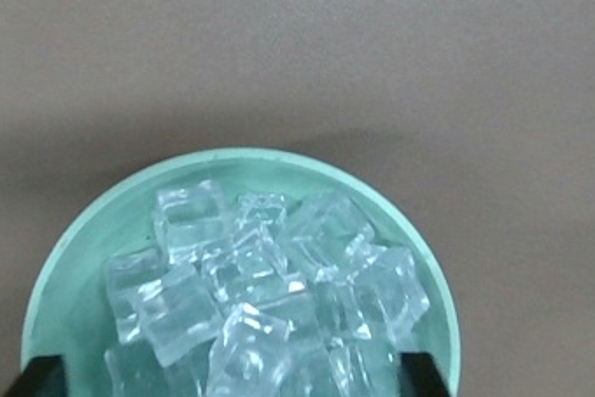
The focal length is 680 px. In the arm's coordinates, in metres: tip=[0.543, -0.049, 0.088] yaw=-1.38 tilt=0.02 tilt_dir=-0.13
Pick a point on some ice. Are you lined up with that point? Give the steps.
Ice: pixel (177, 312)
Where the gripper would land: (241, 291)
Offset right in the picture ≈ -0.021 m
Offset up in the picture ≈ -0.006 m
Picture right, in the arm's axes = (cos(yaw), sin(yaw)) = (cos(-1.38), sin(-1.38)) = (0.190, -0.982)
Picture up, in the arm's axes = (-sin(yaw), cos(yaw)) = (0.982, 0.190)
Move = offset right · picture right + offset up · picture up = -0.021 · (0.190, -0.982) + (-0.006) · (0.982, 0.190) = (-0.010, 0.019) m
Target = tip + move = (0.543, -0.049) + (-0.010, 0.019) = (0.533, -0.030) m
Distance to move = √((-0.010)² + 0.019²) = 0.021 m
Lined up (within 0.02 m)? 0.021 ≥ 0.02, so no
